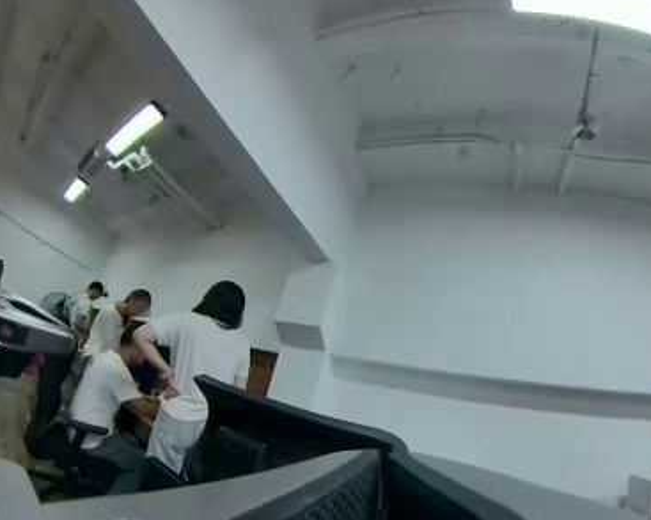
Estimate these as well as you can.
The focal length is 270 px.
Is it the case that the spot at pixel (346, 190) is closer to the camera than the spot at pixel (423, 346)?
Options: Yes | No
No
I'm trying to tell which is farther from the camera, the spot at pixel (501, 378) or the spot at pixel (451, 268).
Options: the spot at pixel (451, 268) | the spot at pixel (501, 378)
the spot at pixel (451, 268)
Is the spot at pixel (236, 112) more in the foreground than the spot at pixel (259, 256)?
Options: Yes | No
Yes
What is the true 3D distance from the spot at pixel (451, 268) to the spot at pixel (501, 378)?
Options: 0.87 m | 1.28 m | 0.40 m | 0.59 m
0.87 m
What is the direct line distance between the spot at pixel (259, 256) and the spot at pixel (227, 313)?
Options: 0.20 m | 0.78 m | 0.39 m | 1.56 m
1.56 m
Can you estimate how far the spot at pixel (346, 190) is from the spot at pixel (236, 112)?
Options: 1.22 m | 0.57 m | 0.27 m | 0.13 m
1.22 m
